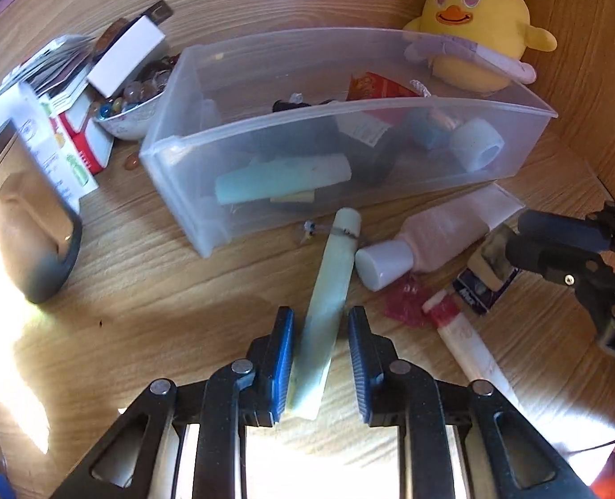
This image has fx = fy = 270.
Is point (254, 79) less than 0.09 meters out from the lens?
A. No
B. Yes
A
Check whether the distance from the camera to point (182, 60) is below 0.08 meters.
A. No
B. Yes
A
Quick one: depth of point (100, 302)?
A. 0.224 meters
B. 0.363 meters
C. 0.138 meters
D. 0.085 meters
C
0.3 meters: is point (145, 345) farther than that from the camera?
A. Yes
B. No
B
What margin of depth does point (459, 90) have over point (492, 402)?
A. 0.177 meters
B. 0.305 meters
C. 0.524 meters
D. 0.103 meters
A
Give me the direct distance from point (492, 402) to point (459, 90).
A. 1.407 meters
B. 0.305 meters
C. 0.655 meters
D. 0.142 meters
B
In this picture, how far from the camera is point (195, 153)?
A. 0.050 meters
B. 0.096 meters
B
